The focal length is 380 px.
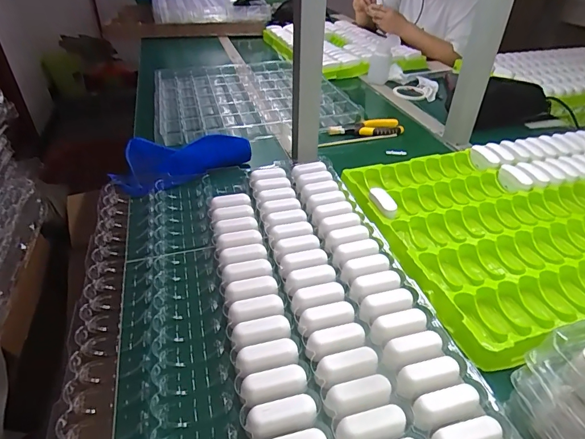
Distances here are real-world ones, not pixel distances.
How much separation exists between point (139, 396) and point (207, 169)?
396 millimetres

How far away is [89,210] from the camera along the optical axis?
1168 millimetres

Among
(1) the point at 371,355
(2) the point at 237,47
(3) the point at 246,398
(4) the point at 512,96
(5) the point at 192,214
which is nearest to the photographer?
(3) the point at 246,398

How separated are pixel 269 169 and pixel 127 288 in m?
0.307

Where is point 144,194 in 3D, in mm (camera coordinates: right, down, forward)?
(-250, -43, 648)

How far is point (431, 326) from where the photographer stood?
41.9cm

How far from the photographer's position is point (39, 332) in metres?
1.042

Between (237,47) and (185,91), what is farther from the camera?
(237,47)

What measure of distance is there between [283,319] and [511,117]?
75.3 centimetres

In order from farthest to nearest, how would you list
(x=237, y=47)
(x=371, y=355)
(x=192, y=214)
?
(x=237, y=47) > (x=192, y=214) > (x=371, y=355)

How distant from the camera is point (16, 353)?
0.991m

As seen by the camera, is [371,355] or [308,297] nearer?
[371,355]

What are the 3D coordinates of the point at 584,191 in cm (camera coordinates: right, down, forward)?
(49.1, -4.7, 64.8)

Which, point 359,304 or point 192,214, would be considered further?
point 192,214

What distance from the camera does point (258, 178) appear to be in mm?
657

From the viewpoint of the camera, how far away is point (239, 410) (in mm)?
353

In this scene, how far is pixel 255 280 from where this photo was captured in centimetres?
46.8

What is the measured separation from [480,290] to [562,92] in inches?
30.02

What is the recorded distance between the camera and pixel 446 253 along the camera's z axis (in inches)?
20.71

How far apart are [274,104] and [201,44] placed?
0.904 m

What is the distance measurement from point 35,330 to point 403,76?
1242mm

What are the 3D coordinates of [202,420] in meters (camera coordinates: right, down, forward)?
(-0.084, 0.188, 0.359)

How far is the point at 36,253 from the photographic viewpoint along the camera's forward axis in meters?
1.172
